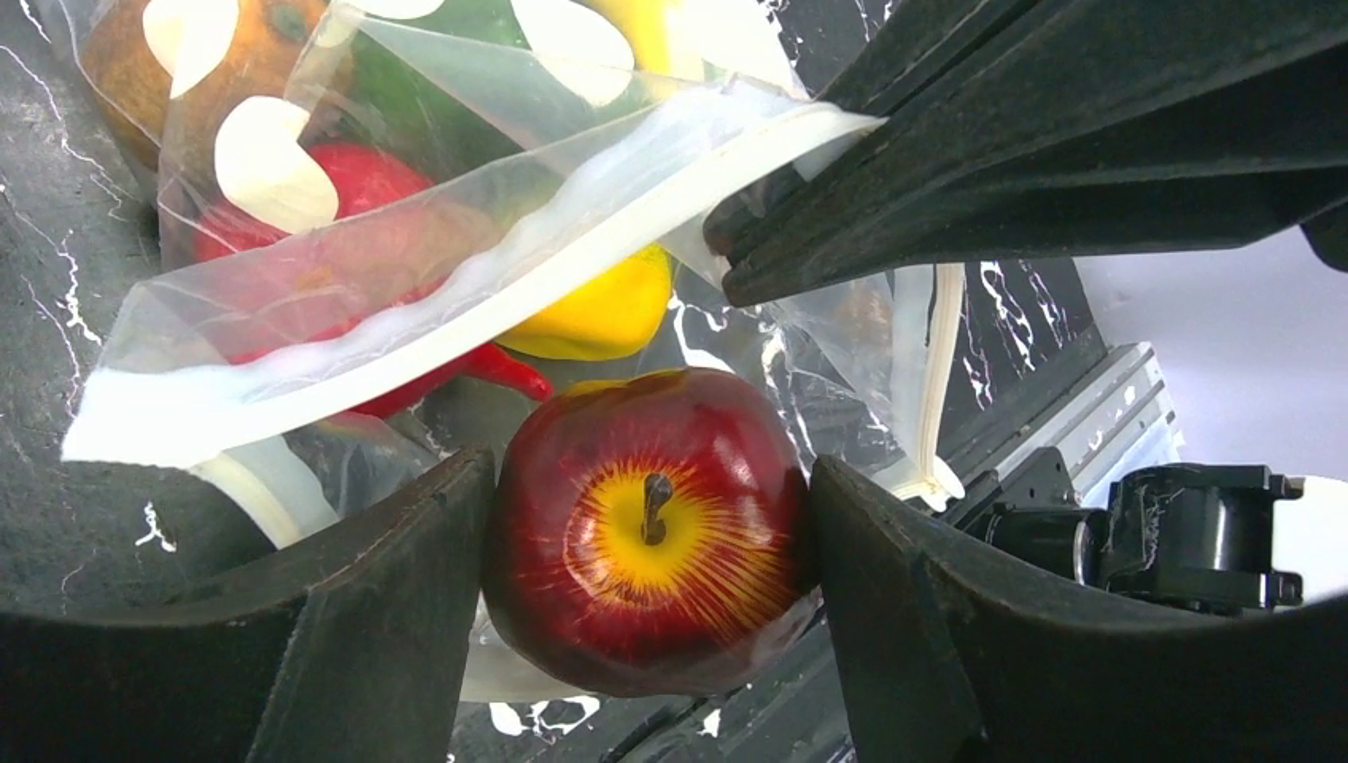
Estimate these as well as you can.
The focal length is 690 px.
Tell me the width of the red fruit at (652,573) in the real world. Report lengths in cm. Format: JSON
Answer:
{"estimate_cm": 6.1}
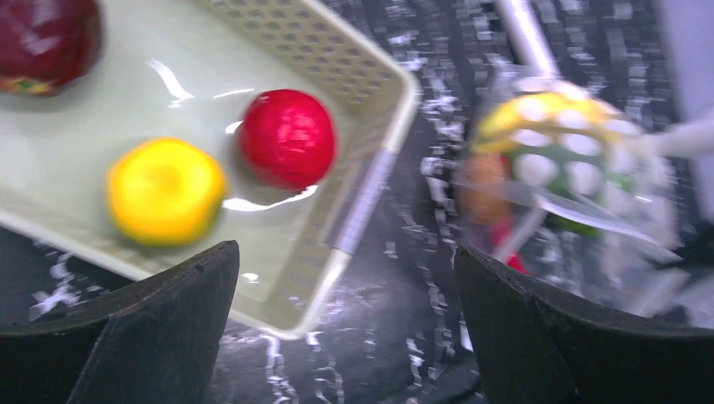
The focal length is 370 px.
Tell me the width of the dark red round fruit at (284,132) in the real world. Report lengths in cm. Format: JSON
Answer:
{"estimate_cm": 6.8}
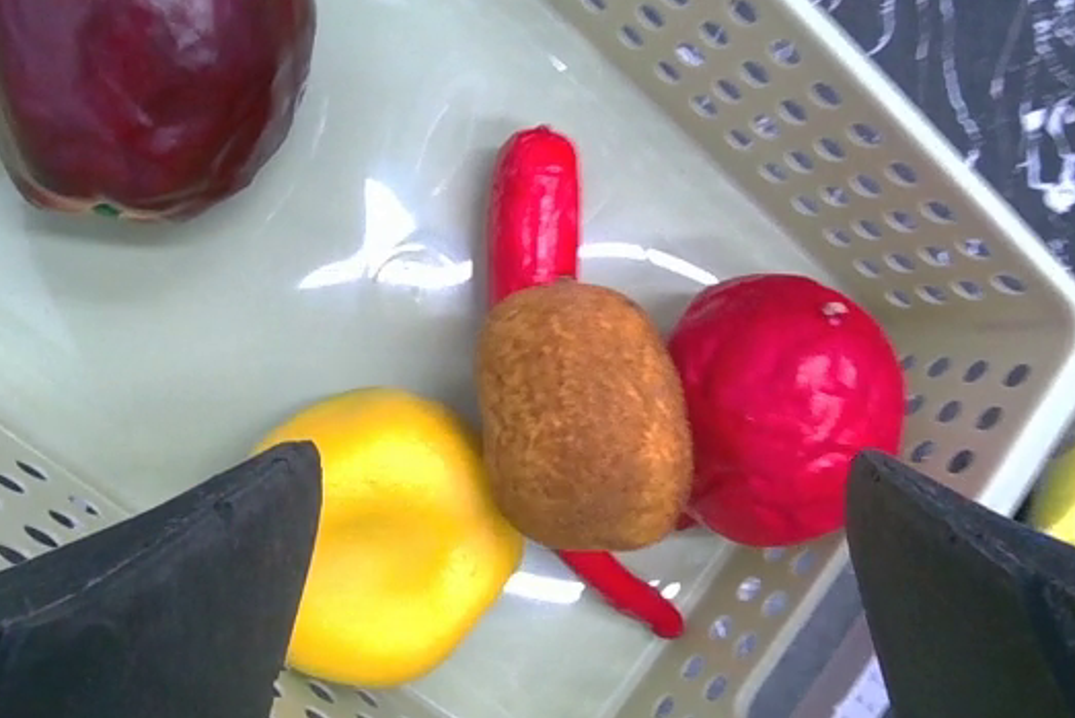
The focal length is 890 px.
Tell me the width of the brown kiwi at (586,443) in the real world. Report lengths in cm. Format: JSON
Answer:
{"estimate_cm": 4.8}
